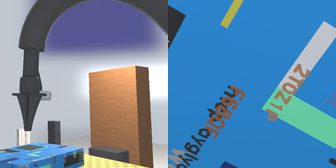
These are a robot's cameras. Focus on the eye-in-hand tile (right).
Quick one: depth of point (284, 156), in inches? 6.9 inches.
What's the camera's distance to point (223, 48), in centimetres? 15.2 centimetres.
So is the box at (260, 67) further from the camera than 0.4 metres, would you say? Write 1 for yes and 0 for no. 0
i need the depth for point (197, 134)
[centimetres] 17.3 centimetres.
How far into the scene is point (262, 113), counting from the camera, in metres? 0.165 metres.
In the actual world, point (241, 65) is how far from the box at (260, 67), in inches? 0.3 inches.
